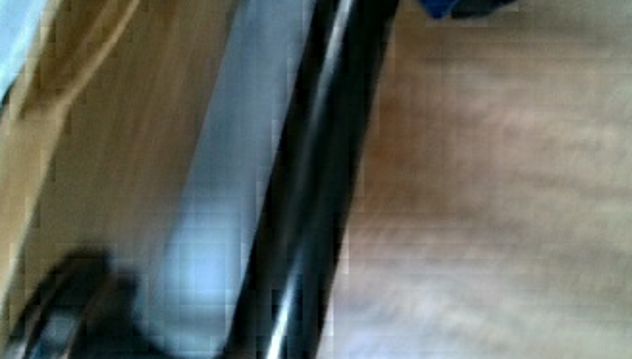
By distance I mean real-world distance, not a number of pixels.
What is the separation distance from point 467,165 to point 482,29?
0.054 meters

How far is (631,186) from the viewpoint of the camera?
0.211 m

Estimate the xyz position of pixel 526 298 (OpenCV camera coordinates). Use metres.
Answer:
(0.073, 0.041, 0.205)

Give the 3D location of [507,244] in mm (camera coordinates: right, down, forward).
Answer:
(68, 23, 209)

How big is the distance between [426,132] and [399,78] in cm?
2.3

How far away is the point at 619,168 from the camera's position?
0.212 m

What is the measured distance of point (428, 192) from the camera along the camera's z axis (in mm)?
213

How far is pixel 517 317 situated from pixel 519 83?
8.5 centimetres

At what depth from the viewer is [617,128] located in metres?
0.215

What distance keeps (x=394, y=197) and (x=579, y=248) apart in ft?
0.220

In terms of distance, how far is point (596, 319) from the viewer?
203mm

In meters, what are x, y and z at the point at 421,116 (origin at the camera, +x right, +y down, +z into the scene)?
(0.039, -0.023, 0.218)

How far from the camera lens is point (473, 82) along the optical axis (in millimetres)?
220

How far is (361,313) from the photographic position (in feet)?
0.674

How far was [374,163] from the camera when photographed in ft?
0.706

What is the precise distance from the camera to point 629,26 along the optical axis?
223mm

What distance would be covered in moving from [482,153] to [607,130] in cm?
4.7

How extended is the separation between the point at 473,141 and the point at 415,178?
2.6cm
